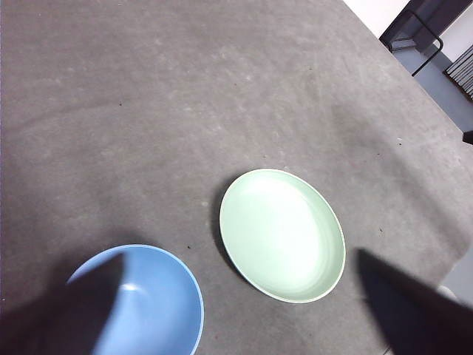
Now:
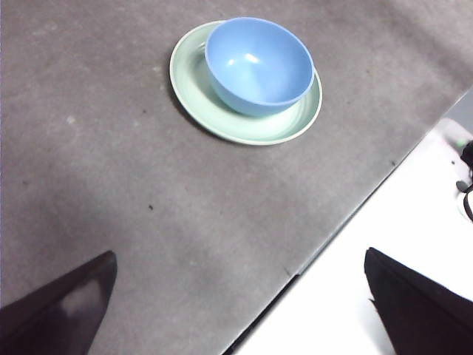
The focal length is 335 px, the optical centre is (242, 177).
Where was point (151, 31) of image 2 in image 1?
[204, 164]
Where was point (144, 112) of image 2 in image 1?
[188, 248]
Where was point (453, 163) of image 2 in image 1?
hidden
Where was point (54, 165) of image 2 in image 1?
hidden
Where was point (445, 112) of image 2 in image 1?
[443, 279]
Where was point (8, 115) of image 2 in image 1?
[66, 237]
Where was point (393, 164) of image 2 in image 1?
hidden
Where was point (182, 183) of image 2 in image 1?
[213, 331]
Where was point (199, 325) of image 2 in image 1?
out of view
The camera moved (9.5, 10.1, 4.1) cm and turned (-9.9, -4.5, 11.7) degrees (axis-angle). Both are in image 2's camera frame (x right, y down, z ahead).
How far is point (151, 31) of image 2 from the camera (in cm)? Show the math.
Same point in image 1: (204, 164)
Lens distortion: small
Without the rotation = (204, 164) rotated by (9.9, 4.5, -11.7) degrees = (222, 111)
Parallax in y = 111 - 31 = 80 px
Pixels from centre = 111 - 177 = -66 px
Depth = (focal length * move down - pixels from centre * move ahead) / parallax = (335 * 10.1 - (-66) * 4.1) / 80 = (3383.5 - (-270.6)) / 80 = 3654.1 / 80 = 45.7 cm
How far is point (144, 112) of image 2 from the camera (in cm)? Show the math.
Same point in image 1: (188, 248)
Lens distortion: small
Without the rotation = (188, 248) rotated by (9.9, 4.5, -11.7) degrees = (225, 196)
Parallax in y = 196 - 112 = 84 px
Pixels from centre = 196 - 177 = 19 px
Depth = (focal length * move down - pixels from centre * move ahead) / parallax = (335 * 10.1 - 19 * 4.1) / 84 = (3383.5 - 77.9) / 84 = 3305.6 / 84 = 39.4 cm
